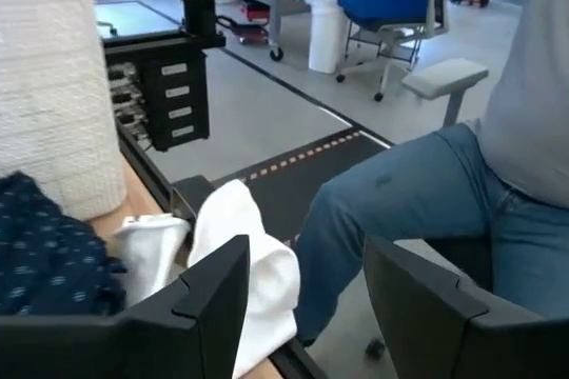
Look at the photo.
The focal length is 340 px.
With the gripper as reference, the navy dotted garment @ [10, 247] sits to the left.
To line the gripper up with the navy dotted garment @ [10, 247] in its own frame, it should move 14.6 cm to the left and 2.9 cm down.
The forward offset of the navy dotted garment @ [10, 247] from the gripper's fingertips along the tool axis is 5.4 cm.
